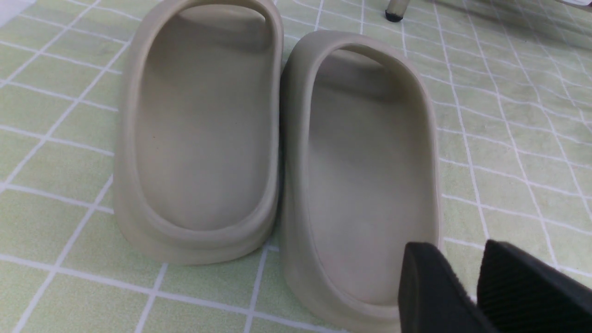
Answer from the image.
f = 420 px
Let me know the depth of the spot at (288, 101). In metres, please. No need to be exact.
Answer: 0.27 metres
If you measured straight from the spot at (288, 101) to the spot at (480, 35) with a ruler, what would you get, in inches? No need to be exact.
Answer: 14 inches
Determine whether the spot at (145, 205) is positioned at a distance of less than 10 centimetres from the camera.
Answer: nope
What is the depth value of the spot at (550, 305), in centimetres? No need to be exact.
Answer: 9 centimetres
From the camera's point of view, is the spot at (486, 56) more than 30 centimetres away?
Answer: yep
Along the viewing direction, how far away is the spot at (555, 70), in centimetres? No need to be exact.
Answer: 49 centimetres
